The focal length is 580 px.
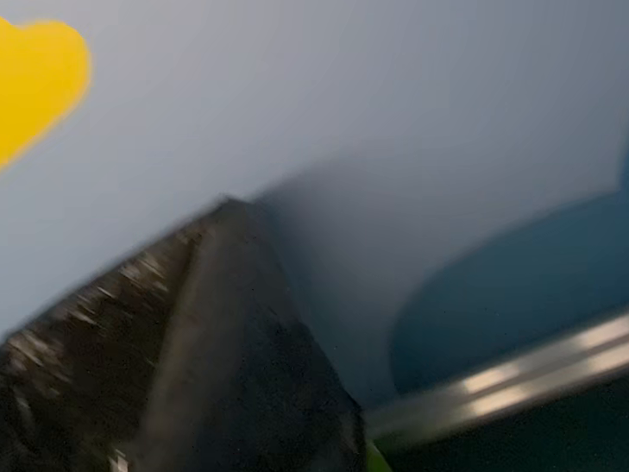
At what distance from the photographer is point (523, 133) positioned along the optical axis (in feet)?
1.62

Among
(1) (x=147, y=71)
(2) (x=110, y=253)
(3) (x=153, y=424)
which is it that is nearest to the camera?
(3) (x=153, y=424)

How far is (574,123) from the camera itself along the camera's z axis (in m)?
0.49

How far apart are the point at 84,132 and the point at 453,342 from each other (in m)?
0.39

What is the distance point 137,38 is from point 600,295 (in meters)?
0.45

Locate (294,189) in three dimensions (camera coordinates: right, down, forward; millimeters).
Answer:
(-21, -37, 510)

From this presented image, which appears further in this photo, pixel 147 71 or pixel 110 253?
pixel 110 253

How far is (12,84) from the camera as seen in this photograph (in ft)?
1.49

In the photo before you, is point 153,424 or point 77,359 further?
point 77,359

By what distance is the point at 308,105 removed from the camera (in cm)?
47.6

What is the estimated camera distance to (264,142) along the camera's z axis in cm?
48.9

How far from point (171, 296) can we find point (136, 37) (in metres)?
0.19

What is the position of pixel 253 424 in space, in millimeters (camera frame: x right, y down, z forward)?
(-30, 84, 271)

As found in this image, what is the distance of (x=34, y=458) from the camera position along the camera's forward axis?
45.7cm

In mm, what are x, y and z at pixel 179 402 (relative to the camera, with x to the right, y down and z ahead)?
(-63, 71, 257)

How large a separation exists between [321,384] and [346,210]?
0.19 meters

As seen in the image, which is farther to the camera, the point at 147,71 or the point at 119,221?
the point at 119,221

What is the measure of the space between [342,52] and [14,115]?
27.5 centimetres

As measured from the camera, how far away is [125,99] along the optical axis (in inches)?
18.31

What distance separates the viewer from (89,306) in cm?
45.9

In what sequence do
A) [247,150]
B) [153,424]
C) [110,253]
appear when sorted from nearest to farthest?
[153,424], [247,150], [110,253]

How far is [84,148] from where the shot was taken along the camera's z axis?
48.4 centimetres

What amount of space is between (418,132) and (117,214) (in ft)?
0.87
